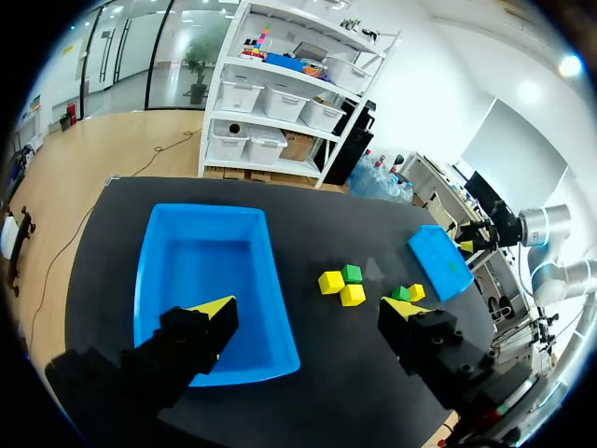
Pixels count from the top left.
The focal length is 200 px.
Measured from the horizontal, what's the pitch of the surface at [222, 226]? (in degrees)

90

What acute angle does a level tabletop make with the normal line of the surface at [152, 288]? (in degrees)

5

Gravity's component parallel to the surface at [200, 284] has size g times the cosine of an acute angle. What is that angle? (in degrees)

90

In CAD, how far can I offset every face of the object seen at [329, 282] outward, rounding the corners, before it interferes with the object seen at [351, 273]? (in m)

0.014

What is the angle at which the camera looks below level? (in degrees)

42

